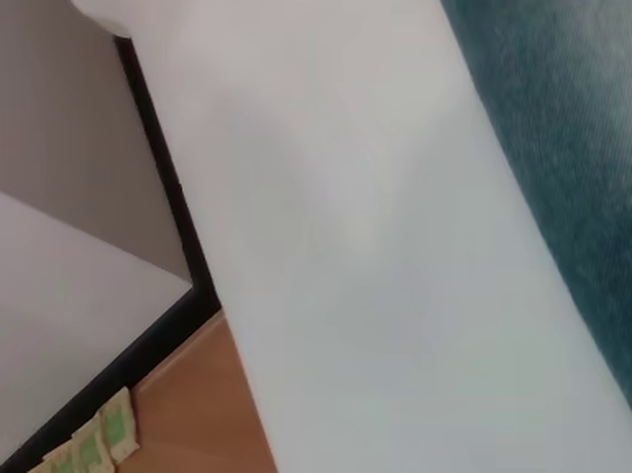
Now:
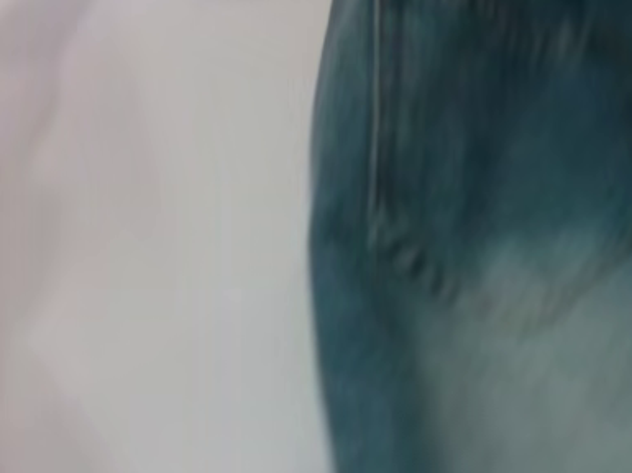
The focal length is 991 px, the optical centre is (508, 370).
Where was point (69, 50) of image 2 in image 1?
out of view
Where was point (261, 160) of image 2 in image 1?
out of view
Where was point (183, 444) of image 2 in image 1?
[354, 73]
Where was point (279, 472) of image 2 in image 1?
[452, 70]
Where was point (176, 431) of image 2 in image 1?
[344, 63]
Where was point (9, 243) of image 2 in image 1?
out of view
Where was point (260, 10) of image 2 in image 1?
out of view
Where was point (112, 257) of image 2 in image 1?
out of view
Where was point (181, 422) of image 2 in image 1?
[347, 54]
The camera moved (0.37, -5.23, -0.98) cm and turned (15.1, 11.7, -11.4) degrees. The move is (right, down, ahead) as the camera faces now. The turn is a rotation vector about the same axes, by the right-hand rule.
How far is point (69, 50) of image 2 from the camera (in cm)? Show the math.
Match in image 1: out of view, so can't triangulate
Depth ≈ 53.4 cm
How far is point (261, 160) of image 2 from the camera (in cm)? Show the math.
Match in image 1: out of view, so can't triangulate
Depth ≈ 43.1 cm
